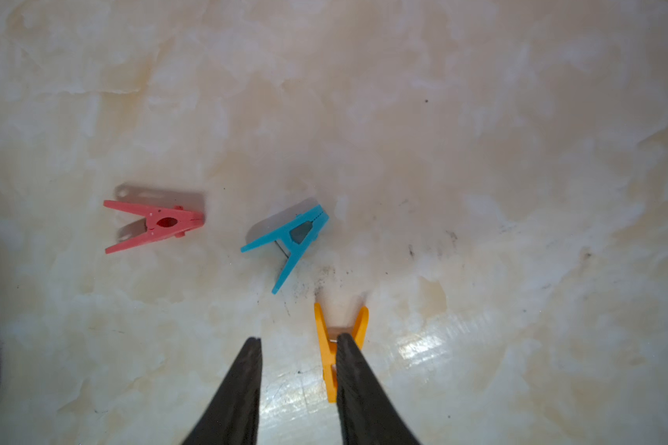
Question: Moving the blue peg seen at (314, 220) toward the red peg seen at (185, 221): is that a move to the left or to the right in this view?
Answer: left

Question: Is the hand placed to the right of the orange peg seen at (323, 342)? Reply YES or NO.
Answer: NO.

Question: Quick one: in the image, is the red peg seen at (185, 221) down or up from the orange peg seen at (323, 342)?
Answer: up

